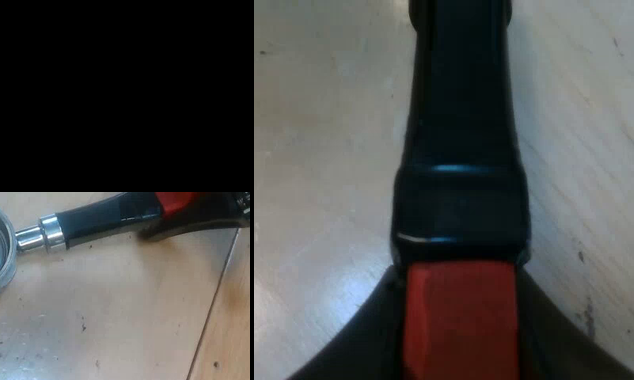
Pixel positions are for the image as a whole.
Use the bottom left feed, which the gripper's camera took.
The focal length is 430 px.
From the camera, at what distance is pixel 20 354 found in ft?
0.882

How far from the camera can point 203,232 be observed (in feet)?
1.168

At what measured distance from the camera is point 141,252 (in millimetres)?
328

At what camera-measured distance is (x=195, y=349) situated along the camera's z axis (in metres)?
0.314

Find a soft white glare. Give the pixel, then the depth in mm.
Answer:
[34, 373], 268 mm

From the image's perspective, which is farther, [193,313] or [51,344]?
[193,313]

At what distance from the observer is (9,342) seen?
0.269 m

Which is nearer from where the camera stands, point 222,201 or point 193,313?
point 222,201

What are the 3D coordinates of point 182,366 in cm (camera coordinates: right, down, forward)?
(4.0, 5.6, 30.5)

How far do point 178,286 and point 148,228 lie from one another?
50 millimetres

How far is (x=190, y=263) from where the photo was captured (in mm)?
340

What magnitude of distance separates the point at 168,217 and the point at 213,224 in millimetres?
31

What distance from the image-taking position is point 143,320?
1.009 feet

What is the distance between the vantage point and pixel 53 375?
27.2 centimetres

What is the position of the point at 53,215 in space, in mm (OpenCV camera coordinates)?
(-48, -47, 285)

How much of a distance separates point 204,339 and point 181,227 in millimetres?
85

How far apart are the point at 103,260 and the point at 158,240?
0.047 meters

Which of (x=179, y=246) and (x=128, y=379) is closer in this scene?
(x=128, y=379)

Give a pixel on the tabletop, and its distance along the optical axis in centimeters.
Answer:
[105,323], 29.7 centimeters
